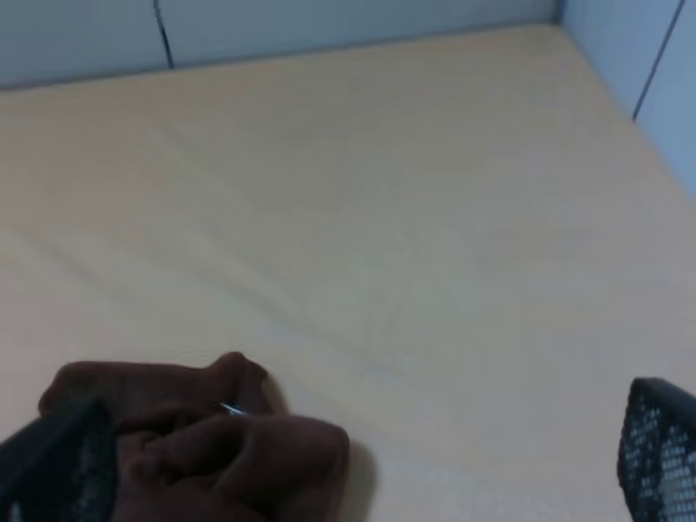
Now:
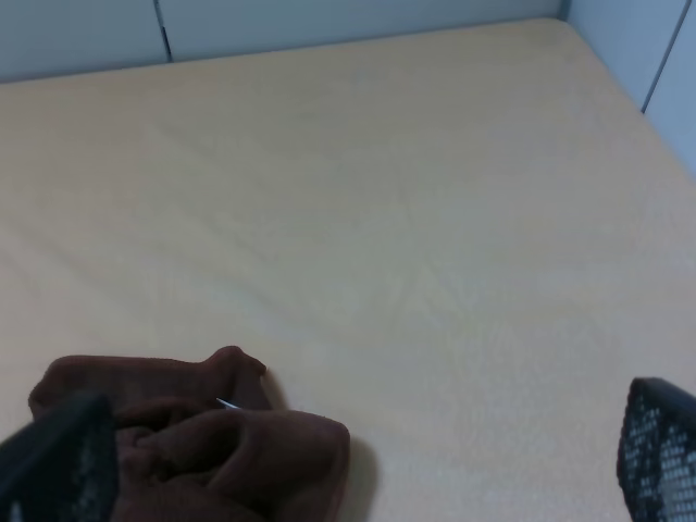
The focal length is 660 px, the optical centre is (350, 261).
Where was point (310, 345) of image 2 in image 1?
[310, 350]
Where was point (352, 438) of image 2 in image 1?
[352, 442]
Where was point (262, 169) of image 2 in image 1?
[262, 176]
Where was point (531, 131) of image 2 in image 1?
[525, 137]
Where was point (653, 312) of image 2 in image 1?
[642, 316]
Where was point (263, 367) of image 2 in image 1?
[265, 371]
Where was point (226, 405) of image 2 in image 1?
[230, 409]
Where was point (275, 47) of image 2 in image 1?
[274, 53]
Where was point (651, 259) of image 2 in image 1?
[642, 264]
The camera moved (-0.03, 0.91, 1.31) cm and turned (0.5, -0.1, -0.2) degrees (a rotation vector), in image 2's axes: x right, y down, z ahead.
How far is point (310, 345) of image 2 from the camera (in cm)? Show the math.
Same point in image 1: (310, 350)
Lens distortion: small
Corrected for the turn = (310, 350) rotated by (-0.5, 0.1, 0.2) degrees = (311, 356)
Disparity in y = 356 - 345 = 11 px
Pixels from centre = 356 - 261 = 95 px
Depth = (focal length * move down - pixels from centre * move ahead) / disparity = (660 * 0.91 - 95 * 1.31) / 11 = (600.6 - 124.45) / 11 = 476.15 / 11 = 43.3 cm
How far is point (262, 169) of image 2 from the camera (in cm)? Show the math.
Same point in image 1: (262, 176)
Lens distortion: small
Corrected for the turn = (262, 176) rotated by (-0.5, 0.1, 0.2) degrees = (264, 182)
Disparity in y = 182 - 169 = 13 px
Pixels from centre = 182 - 261 = -79 px
Depth = (focal length * move down - pixels from centre * move ahead) / disparity = (660 * 0.91 - (-79) * 1.31) / 13 = (600.6 - (-103.49)) / 13 = 704.09 / 13 = 54.2 cm
